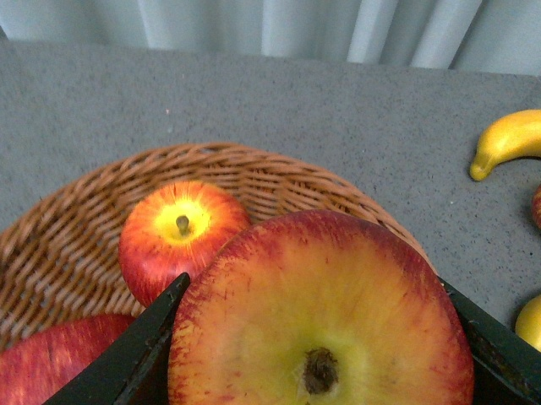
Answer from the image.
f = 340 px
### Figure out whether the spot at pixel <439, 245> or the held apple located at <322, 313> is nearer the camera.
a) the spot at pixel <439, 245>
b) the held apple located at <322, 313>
b

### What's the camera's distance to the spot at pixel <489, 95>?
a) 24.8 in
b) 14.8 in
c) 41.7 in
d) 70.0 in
b

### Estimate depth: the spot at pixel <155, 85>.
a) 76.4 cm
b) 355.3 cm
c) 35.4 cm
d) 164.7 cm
c

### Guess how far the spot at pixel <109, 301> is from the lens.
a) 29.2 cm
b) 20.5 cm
b

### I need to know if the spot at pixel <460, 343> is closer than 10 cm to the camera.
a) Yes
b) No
a

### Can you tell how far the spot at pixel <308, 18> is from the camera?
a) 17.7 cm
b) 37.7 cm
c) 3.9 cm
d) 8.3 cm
b

